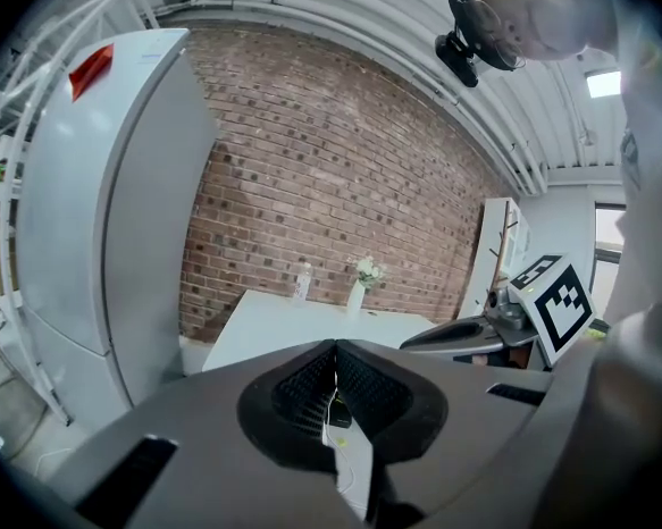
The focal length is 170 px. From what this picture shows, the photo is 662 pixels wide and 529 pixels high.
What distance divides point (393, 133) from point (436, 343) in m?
1.275

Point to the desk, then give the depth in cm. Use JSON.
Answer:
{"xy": [268, 321], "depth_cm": 62.6}

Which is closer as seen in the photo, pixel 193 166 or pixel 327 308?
pixel 193 166

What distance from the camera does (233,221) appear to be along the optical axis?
0.772 metres

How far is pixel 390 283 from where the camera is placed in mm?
1120

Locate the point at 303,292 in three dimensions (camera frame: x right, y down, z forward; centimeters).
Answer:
(-13.0, 13.4, 81.5)

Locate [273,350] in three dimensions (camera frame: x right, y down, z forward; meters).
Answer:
(-0.172, 0.257, 0.473)

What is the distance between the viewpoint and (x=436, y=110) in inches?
39.57

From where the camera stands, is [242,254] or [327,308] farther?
[327,308]

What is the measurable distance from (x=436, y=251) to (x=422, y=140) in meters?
0.862

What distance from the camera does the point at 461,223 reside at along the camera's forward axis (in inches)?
50.05

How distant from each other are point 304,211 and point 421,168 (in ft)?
2.977

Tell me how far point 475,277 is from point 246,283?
1.833 meters

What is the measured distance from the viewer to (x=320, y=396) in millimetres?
84

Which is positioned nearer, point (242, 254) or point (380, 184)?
point (242, 254)

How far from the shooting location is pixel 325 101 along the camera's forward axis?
772mm

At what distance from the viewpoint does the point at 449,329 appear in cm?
17.2

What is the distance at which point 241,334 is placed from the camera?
491 millimetres
